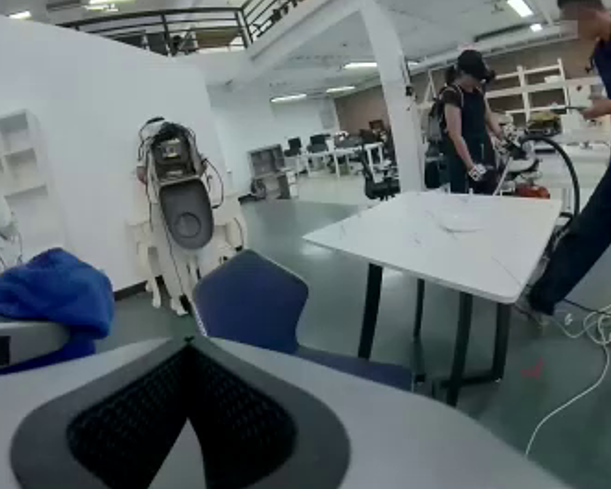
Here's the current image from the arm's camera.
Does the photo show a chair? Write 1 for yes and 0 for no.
1

